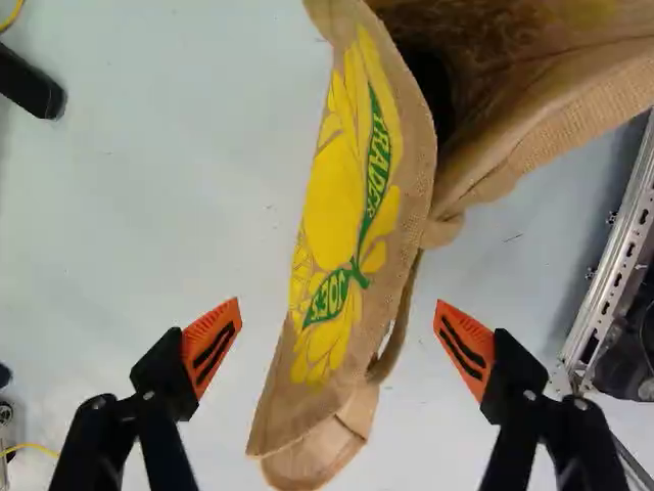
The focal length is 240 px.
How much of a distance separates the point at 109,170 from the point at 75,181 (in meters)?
0.086

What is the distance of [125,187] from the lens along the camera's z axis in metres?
0.459

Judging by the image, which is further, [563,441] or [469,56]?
[469,56]

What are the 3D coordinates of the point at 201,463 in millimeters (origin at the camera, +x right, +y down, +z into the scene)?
(-413, 642, 737)

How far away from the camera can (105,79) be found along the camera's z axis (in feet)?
1.296

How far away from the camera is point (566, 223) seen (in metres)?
0.421

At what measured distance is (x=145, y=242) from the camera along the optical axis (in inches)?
19.51

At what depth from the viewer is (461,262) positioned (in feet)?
1.509

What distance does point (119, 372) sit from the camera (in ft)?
2.076

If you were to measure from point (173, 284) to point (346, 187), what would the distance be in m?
0.457

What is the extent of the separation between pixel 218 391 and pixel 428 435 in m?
0.552

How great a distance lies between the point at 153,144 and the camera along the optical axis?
0.428 m

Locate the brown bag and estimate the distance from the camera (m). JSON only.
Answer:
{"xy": [348, 225], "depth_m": 0.276}

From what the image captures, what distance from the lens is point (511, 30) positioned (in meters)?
0.204

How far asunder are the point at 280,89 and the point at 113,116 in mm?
302

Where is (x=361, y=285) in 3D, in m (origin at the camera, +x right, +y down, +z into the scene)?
(0.023, 0.027, 0.218)

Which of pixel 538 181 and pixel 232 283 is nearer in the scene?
pixel 538 181

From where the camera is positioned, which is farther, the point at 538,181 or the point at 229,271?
the point at 229,271
